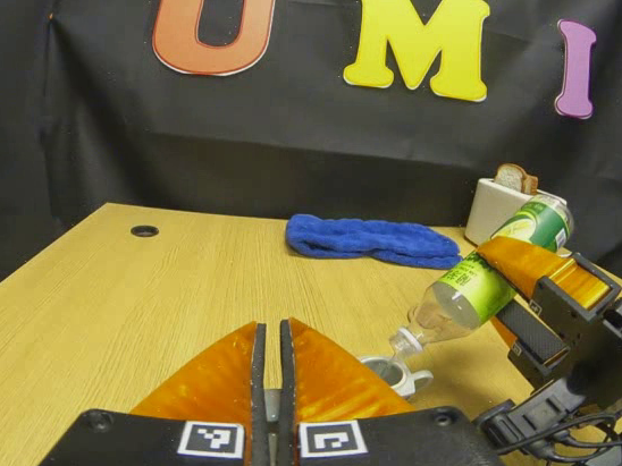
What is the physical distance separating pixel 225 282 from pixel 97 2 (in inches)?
29.81

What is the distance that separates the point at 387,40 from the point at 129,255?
703mm

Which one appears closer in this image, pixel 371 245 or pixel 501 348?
pixel 501 348

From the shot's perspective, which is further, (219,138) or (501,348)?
(219,138)

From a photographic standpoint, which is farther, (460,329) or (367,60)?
(367,60)

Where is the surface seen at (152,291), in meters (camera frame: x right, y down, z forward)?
(-0.205, 0.095, 0.442)

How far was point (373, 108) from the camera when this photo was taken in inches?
28.29

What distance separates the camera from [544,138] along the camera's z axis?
742 mm

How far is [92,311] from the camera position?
1.210 ft

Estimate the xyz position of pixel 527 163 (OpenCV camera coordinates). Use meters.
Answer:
(0.538, -0.167, 0.766)

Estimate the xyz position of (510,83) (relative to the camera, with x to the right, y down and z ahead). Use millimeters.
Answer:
(484, -371, 694)

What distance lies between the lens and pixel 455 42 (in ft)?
2.179

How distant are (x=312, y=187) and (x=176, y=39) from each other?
0.481 metres

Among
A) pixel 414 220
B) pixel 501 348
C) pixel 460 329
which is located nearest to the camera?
pixel 460 329

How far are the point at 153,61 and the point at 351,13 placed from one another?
45.4 centimetres

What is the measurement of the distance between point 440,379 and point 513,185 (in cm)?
49.6

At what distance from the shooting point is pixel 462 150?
2.467 ft

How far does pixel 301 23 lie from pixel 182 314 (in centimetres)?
68.2

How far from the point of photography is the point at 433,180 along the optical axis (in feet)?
2.548

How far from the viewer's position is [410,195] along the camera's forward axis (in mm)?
789

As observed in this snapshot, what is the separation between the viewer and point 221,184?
75.5 cm

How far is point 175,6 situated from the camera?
60.9 cm

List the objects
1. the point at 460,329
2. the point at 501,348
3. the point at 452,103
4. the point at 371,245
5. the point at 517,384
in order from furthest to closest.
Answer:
the point at 452,103
the point at 371,245
the point at 501,348
the point at 517,384
the point at 460,329
